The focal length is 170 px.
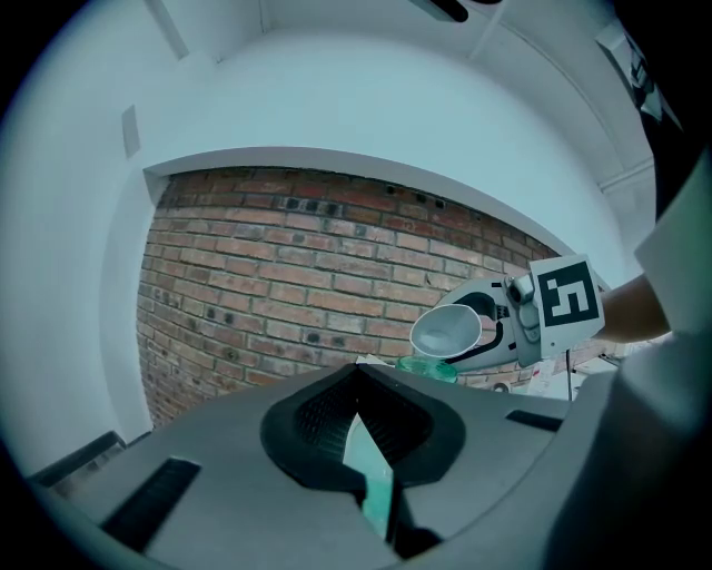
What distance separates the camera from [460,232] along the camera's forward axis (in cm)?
53.1

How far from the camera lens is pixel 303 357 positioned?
47.3cm

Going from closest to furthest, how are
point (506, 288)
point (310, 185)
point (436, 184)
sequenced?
point (506, 288) → point (436, 184) → point (310, 185)

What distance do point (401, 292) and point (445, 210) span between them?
33.9 centimetres

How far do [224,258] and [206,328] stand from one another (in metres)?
0.252

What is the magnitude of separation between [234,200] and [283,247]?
0.901 ft

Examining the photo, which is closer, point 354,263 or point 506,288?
point 506,288

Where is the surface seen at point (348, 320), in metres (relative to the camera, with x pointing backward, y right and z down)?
(-0.488, -0.024, 0.105)

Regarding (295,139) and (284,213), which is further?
(284,213)

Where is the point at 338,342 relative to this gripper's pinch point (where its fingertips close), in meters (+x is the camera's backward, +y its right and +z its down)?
(-0.373, -0.062, 0.119)

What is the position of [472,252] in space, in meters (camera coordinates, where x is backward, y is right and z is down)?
(-0.531, 0.415, -0.116)

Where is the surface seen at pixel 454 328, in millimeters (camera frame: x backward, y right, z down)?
(-177, 114, 52)

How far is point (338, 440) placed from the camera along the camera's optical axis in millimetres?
74

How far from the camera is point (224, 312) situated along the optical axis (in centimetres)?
46.4

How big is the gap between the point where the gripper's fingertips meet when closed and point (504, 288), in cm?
17.9

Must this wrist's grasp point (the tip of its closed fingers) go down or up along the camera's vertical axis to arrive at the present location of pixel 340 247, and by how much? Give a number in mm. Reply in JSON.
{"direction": "up", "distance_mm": 164}

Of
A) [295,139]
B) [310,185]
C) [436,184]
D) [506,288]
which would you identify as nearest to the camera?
[506,288]

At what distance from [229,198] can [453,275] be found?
2.715 ft

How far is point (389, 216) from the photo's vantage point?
1.684 feet

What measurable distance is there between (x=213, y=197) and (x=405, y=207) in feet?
2.313

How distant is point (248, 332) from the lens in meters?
0.466

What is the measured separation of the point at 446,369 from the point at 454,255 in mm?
476

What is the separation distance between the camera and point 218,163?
0.400 metres

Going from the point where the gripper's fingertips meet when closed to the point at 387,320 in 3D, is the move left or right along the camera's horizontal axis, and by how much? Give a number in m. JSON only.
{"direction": "right", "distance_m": 0.085}

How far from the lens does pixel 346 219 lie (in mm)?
502

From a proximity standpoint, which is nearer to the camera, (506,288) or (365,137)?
(506,288)

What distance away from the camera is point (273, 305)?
476 millimetres
